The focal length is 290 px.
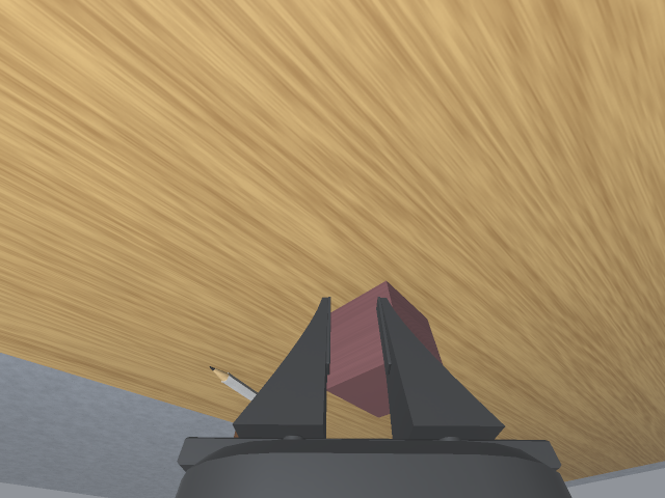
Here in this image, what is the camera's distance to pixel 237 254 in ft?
0.50

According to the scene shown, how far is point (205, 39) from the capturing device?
0.10 m

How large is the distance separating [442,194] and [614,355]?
214mm

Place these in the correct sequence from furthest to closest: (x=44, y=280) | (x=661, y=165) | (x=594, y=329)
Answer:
1. (x=594, y=329)
2. (x=44, y=280)
3. (x=661, y=165)

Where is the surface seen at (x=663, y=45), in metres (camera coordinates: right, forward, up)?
(0.112, 0.098, 0.069)

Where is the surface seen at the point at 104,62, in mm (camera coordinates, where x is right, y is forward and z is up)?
(-78, 98, 64)

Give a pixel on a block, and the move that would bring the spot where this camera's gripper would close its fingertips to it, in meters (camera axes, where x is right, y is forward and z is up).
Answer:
(365, 350), offset (0.007, 0.021, -0.028)

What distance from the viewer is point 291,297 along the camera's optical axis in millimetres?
173

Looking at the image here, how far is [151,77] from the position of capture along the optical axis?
0.10 m

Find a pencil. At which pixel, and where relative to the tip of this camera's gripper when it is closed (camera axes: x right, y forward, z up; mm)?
(235, 384), offset (-85, 101, -83)

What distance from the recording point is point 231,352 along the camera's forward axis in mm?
208

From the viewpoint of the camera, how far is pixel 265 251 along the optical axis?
0.494 ft

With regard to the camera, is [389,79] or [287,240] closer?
[389,79]

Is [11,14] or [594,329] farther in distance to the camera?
[594,329]

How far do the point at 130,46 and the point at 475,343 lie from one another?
24.4cm

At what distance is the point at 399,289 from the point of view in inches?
6.71

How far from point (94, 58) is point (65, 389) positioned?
2251mm

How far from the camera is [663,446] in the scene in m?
0.35

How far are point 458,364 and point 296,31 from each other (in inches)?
9.22
